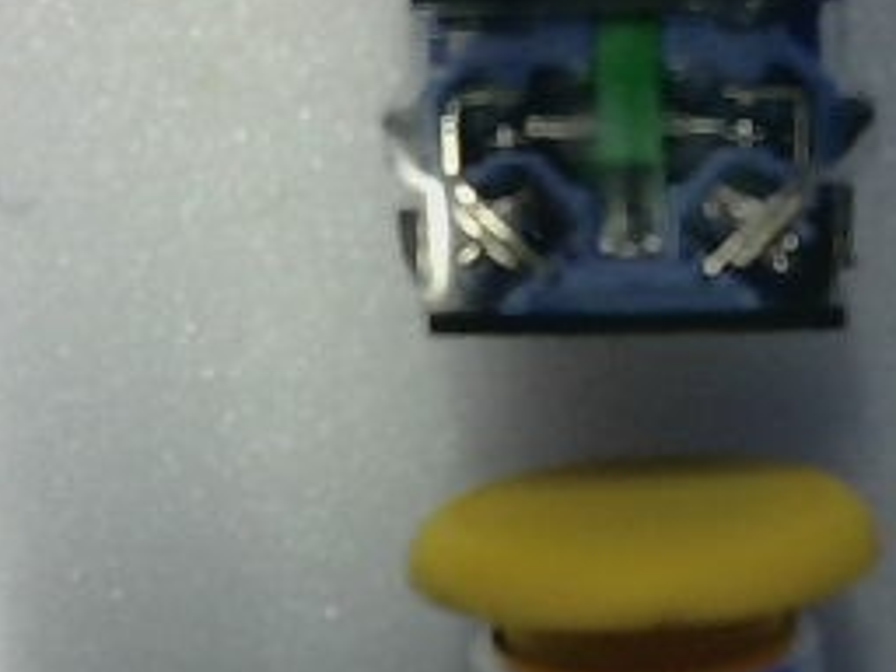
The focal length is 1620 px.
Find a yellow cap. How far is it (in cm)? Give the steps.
Position in the image: (628, 544)
Opposite edges: (414, 547), (876, 547)
Apparent size = 876 - 414 = 462 px
True size ≈ 3.9 cm
Depth = focal length * true size / apparent size = 1620 * 3.9 / 462 = 13.7 cm
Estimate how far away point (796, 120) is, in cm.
12.3
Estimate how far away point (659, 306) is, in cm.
12.3
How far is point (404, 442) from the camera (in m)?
0.153
